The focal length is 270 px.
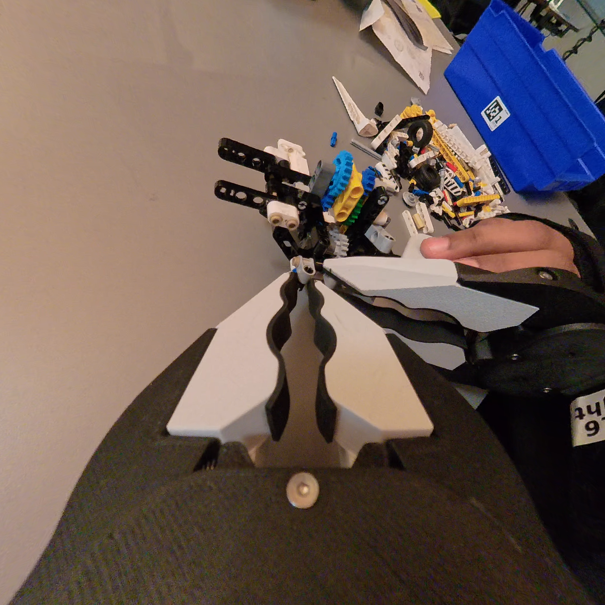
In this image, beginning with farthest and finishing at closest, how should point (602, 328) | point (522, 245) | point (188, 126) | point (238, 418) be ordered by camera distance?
point (188, 126) > point (522, 245) > point (602, 328) > point (238, 418)

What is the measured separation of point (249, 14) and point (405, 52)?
24.9 cm

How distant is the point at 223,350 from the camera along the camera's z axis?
87mm

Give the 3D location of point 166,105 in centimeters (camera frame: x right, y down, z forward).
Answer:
(-10.1, -14.6, 20.5)

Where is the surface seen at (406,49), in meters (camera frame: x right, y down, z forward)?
(0.156, -0.382, 0.410)

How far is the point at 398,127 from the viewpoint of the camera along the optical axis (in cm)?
33.8

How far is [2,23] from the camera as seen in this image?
0.566ft

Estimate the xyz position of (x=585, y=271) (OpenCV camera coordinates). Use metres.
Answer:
(0.151, -0.017, 0.142)

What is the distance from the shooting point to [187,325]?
0.155 meters

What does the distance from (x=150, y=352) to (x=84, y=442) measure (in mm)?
45

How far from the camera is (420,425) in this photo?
2.55 inches

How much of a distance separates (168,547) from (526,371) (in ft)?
0.604

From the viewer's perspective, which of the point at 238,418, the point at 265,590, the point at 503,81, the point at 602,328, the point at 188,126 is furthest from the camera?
the point at 503,81

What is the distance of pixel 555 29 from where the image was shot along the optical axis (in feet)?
10.099

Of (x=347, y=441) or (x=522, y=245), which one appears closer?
(x=347, y=441)

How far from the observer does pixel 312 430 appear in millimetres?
164

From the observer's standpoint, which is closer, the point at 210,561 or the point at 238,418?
the point at 210,561

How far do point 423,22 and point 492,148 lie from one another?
326 millimetres

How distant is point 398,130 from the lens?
0.341m

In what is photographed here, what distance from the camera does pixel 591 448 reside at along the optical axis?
126mm

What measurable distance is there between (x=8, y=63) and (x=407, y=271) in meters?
0.260

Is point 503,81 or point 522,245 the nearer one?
point 522,245

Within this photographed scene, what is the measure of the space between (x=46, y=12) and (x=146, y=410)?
0.286m
